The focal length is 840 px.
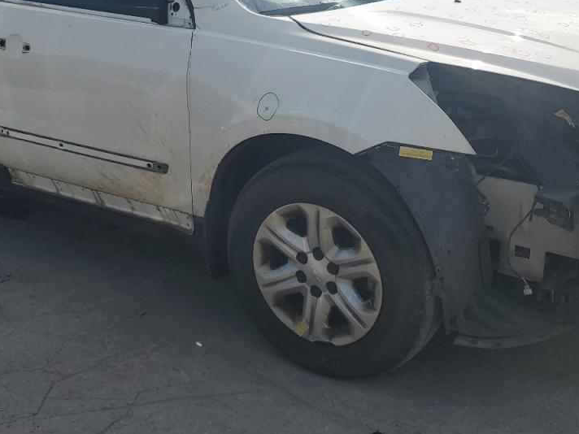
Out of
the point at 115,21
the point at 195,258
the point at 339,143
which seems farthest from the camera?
the point at 195,258

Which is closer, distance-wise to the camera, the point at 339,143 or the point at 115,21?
the point at 339,143

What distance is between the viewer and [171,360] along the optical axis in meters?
3.51

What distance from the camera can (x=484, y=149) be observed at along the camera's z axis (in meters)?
2.95

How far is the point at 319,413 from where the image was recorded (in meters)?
3.12

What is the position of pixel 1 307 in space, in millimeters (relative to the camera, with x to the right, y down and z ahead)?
(-1366, 428, 3990)

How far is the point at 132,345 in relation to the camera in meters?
3.63

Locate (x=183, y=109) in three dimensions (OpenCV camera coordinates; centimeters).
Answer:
(-43, -43, 334)

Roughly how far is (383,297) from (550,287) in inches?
22.4

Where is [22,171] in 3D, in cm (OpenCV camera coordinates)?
(-133, -22, 414)

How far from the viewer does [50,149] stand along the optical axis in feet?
12.7

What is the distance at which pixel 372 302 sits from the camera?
3.07m

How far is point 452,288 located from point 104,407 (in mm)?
1357

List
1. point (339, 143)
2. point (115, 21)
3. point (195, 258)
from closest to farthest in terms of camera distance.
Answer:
point (339, 143)
point (115, 21)
point (195, 258)

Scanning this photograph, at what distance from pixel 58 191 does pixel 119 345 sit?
89 cm

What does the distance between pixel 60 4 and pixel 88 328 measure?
1468 mm

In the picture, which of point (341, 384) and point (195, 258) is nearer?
point (341, 384)

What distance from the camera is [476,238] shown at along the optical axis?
2909mm

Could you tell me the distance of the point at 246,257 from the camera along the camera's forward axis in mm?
3331

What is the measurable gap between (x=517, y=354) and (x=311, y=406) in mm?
952

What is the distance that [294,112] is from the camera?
3.02 m

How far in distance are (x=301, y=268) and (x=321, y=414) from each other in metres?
0.53

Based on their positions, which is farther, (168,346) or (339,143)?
(168,346)
